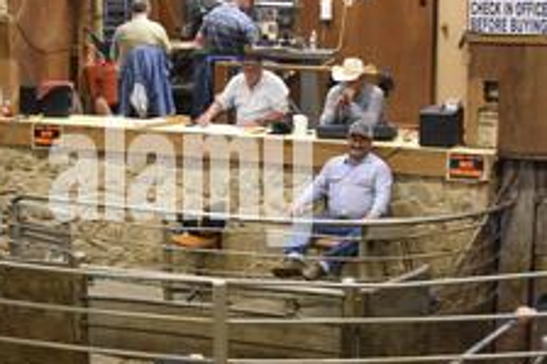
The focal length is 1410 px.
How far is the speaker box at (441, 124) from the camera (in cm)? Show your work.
Endpoints: (418, 128), (463, 128)
Physical size ~ 30.8 cm
Size in the image = 463 - 418 = 45 px
Distance from the camera = focal length * physical size / size in the image = 1410 * 30.8 / 45 = 965.1 cm
